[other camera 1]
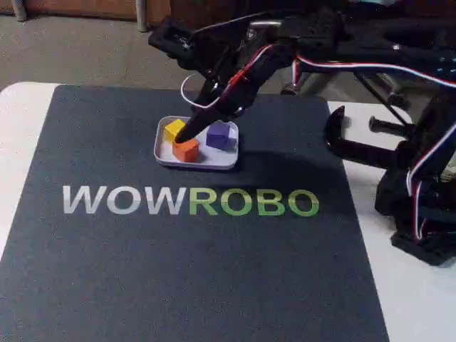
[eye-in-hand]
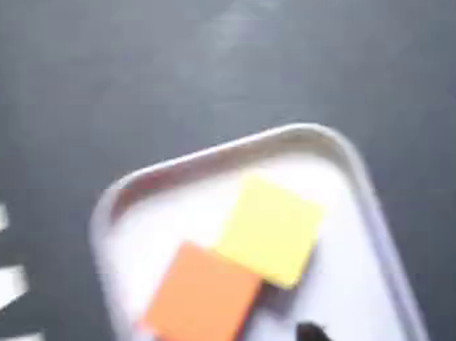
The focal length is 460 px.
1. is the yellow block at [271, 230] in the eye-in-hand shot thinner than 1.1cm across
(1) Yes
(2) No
2
